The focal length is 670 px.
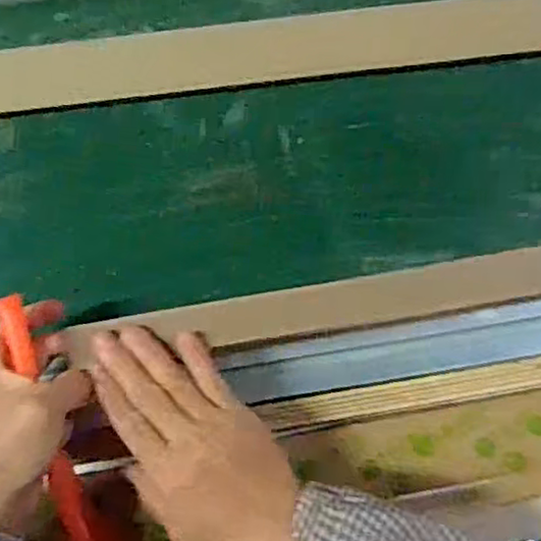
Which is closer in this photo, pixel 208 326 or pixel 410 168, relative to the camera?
pixel 208 326

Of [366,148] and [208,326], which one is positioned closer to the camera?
[208,326]

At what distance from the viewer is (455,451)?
49.7cm

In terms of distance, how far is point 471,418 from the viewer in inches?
19.73

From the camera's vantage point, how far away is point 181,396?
409 millimetres

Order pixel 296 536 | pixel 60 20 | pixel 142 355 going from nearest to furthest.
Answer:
pixel 296 536 < pixel 142 355 < pixel 60 20

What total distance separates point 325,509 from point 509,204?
0.968 feet

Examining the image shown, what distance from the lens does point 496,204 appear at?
0.555m

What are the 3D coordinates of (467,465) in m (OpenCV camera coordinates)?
(0.131, 0.129, 0.496)

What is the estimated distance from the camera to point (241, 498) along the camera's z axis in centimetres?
38.9

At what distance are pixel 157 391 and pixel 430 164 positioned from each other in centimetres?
29.0

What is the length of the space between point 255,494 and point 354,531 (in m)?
0.055

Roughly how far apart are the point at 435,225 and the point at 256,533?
279 millimetres

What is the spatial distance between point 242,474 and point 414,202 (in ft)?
0.872

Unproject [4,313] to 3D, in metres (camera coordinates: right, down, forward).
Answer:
(-0.162, 0.025, 0.402)

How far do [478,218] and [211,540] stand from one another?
0.317 metres

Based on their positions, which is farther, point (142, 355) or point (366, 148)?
point (366, 148)

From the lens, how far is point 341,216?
0.548m

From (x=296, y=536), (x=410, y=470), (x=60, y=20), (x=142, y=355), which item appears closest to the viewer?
(x=296, y=536)

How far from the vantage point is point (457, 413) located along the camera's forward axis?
19.71 inches

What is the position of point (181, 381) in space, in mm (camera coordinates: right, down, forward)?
(-54, 65, 414)

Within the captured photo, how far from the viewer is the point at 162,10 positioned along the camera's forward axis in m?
0.552

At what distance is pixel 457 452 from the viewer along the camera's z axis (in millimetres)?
497
